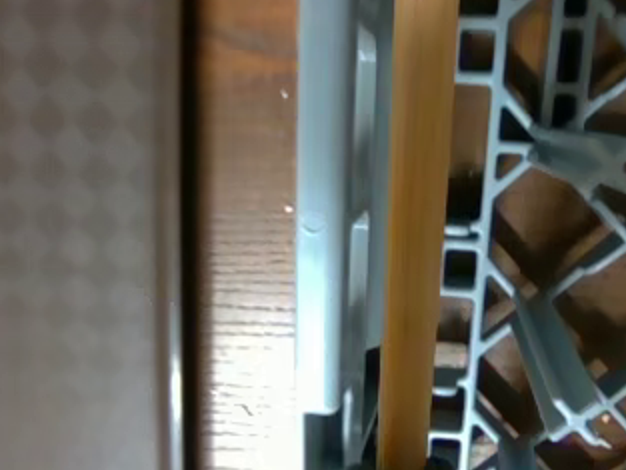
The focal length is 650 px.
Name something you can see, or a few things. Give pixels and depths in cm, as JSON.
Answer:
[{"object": "held chopstick", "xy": [417, 223], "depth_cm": 8.1}]

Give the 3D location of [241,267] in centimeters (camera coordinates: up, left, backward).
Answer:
(-1.2, 2.5, -23.6)

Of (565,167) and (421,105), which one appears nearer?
(421,105)

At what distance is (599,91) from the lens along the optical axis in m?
0.191

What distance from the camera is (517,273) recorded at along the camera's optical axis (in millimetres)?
214

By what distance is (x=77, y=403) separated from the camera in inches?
10.17

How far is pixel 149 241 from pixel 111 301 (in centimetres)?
2.8

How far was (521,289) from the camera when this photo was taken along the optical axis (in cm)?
21.2

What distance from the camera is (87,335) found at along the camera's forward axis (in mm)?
252

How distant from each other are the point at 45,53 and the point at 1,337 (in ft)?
0.351

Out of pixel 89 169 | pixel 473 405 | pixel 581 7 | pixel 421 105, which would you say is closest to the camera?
pixel 421 105

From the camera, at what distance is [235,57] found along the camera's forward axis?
223mm

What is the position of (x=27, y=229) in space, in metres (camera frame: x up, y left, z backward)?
(0.002, 0.102, -0.248)

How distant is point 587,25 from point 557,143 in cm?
3.9

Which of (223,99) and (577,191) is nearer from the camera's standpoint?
(577,191)

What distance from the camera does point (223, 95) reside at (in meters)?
0.226

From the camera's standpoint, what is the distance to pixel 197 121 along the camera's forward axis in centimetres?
22.9

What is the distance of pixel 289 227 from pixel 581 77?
0.106 meters
